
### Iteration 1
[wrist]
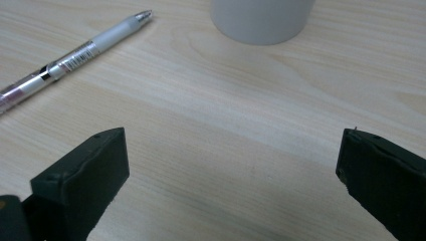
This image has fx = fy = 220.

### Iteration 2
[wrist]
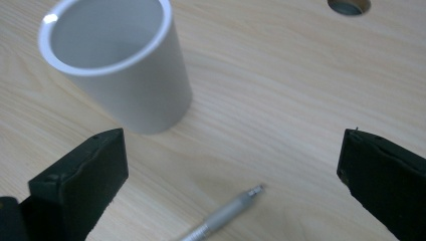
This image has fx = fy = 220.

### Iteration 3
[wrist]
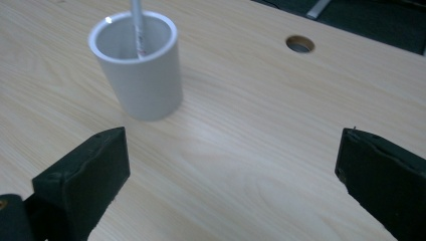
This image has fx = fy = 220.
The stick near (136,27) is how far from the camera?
23.5 cm
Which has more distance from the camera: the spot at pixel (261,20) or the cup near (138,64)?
the spot at pixel (261,20)
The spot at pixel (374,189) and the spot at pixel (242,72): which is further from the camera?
the spot at pixel (242,72)
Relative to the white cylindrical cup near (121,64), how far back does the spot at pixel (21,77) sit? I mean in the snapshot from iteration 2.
12.5 cm
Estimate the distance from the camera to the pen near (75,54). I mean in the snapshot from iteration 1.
16.3 cm
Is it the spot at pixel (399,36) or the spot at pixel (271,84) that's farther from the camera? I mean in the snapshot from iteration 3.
the spot at pixel (399,36)
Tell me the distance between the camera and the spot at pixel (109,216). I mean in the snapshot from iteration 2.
17.8 cm
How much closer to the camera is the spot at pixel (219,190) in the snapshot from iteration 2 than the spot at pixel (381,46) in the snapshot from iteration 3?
19.0 cm
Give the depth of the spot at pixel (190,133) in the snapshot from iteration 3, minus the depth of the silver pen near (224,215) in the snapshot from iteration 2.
9.7 cm
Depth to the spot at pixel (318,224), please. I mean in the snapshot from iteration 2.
16.7 cm
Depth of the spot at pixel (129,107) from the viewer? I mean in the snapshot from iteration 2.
16.0 cm
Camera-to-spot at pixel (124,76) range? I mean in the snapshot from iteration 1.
16.3 cm
